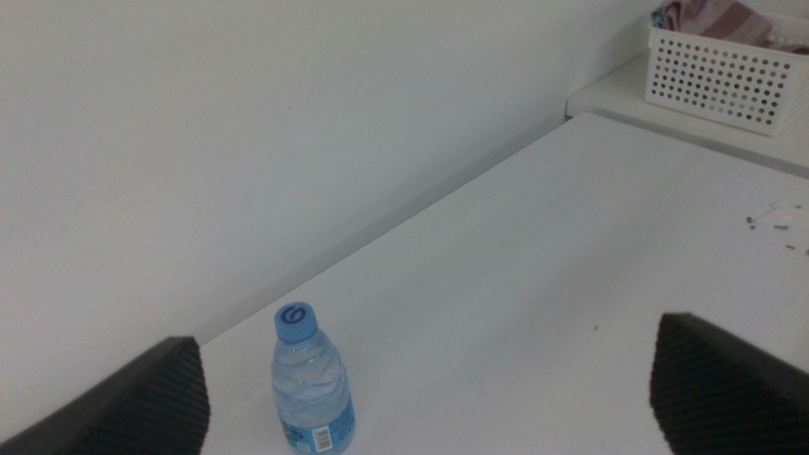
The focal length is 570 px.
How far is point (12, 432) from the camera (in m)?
0.58
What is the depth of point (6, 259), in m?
0.51
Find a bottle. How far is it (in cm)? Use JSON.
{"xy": [310, 379], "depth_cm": 46.2}
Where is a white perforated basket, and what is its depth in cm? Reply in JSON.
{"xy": [737, 84], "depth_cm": 85.8}
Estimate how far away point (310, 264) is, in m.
0.76
